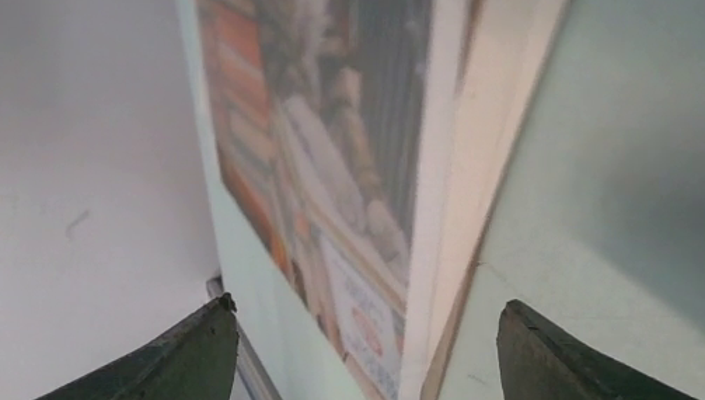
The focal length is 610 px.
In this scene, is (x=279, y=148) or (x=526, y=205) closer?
(x=526, y=205)

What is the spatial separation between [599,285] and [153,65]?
1.644 feet

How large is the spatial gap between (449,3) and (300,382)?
34.0cm

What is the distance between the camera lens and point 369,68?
0.745 ft

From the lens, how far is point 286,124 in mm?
321

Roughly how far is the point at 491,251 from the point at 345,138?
9.7cm

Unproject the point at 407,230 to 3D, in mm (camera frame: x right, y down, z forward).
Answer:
(21, 12, 233)

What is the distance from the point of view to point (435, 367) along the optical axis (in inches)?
9.45

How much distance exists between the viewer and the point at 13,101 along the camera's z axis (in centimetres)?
52.4

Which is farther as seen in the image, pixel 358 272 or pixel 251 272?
pixel 251 272

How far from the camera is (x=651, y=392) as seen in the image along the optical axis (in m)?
0.09

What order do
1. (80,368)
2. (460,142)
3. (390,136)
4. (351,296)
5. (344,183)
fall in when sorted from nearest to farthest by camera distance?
(460,142) → (390,136) → (344,183) → (351,296) → (80,368)

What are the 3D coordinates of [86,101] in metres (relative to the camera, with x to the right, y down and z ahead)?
(-0.237, -0.087, 0.552)

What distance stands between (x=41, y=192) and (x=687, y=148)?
57.6 centimetres

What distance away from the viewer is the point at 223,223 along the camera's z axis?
1.745ft

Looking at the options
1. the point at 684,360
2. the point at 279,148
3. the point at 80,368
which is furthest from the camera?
the point at 80,368

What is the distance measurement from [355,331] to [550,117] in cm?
19.0

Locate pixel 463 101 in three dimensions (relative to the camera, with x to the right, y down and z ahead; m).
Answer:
(0.033, -0.029, 0.181)

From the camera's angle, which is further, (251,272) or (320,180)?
(251,272)

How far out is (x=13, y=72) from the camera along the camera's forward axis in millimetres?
513

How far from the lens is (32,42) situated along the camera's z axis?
0.51 meters

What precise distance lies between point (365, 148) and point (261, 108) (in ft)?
0.41

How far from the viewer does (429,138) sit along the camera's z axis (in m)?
0.20
